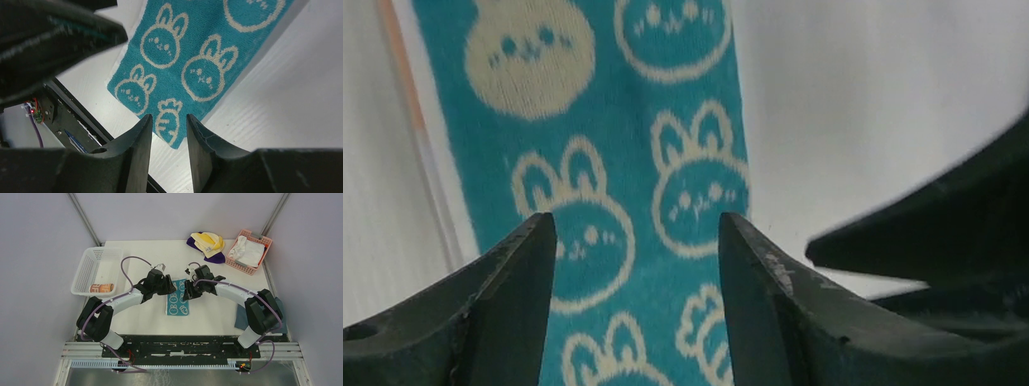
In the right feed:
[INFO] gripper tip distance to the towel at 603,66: 8.6 centimeters
